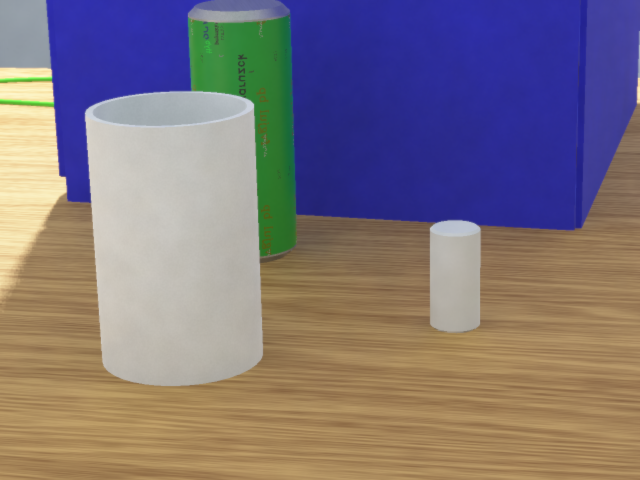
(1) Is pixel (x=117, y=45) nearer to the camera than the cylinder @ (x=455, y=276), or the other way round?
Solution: the cylinder @ (x=455, y=276)
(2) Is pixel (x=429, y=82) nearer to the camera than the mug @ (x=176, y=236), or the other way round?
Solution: the mug @ (x=176, y=236)
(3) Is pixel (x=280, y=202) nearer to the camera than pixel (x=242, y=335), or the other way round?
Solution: pixel (x=242, y=335)
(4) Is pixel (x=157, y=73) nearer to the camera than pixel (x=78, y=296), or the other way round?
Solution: pixel (x=78, y=296)
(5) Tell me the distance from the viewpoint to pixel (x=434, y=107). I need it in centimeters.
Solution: 87.5 centimeters
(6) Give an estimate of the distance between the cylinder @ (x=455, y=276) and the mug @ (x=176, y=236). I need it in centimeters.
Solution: 13.8 centimeters
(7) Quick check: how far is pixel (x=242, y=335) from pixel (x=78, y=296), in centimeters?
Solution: 13.9 centimeters
